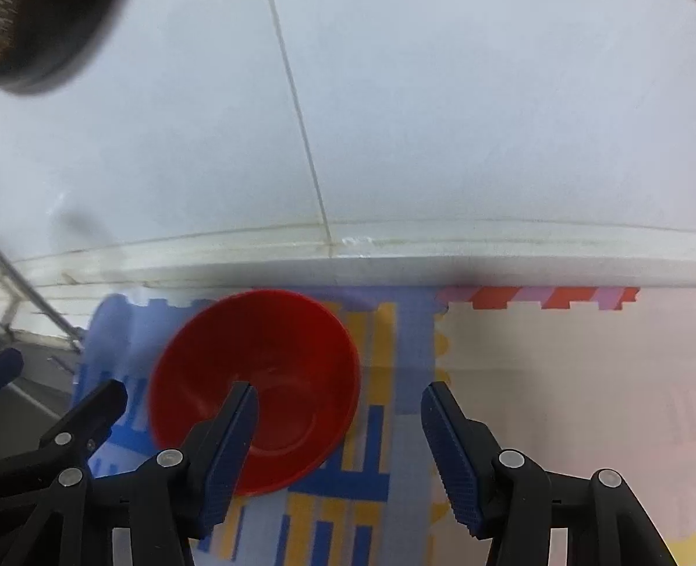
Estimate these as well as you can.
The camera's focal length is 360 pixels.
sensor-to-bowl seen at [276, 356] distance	22.6 centimeters
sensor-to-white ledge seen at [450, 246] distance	24.5 centimeters
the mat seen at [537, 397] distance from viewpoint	20.3 centimeters
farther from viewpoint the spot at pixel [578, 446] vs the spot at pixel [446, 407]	The spot at pixel [578, 446]
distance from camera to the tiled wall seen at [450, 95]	16.9 centimeters
